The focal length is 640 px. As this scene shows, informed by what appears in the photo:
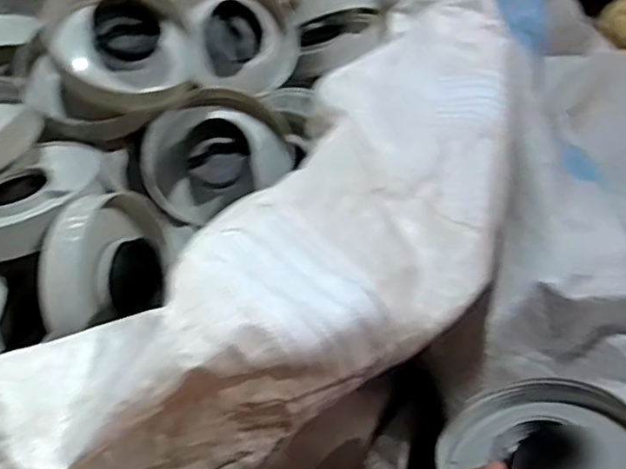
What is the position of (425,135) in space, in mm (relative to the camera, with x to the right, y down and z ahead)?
(111, -99, 660)

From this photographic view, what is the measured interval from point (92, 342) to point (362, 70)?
1.513ft

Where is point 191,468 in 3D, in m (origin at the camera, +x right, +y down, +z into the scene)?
(-0.097, 0.188, 0.499)

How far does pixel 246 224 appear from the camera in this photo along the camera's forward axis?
44.6 cm

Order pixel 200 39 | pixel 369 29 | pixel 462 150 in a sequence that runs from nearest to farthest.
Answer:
pixel 462 150 < pixel 200 39 < pixel 369 29

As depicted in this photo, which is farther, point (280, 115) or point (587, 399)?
point (280, 115)

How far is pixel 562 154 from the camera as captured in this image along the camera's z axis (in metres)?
0.84

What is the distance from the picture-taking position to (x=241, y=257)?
1.403 feet

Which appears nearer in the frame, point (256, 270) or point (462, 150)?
point (256, 270)

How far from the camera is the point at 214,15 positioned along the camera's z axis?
759 mm

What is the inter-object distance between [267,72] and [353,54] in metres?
0.20

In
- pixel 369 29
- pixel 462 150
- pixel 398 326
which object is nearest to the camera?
pixel 398 326

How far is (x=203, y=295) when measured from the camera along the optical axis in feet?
1.30

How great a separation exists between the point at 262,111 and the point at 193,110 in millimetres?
76

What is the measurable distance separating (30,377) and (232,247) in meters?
0.16

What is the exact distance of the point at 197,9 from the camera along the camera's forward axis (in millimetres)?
726

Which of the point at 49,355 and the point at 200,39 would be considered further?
the point at 200,39

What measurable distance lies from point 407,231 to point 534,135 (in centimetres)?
33.0

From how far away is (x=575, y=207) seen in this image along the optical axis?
736 millimetres

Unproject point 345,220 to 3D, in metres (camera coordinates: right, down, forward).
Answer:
(0.024, -0.011, 0.501)

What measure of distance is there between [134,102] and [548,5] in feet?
2.99

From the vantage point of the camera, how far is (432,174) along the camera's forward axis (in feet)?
2.04

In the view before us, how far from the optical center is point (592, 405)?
56.9 centimetres
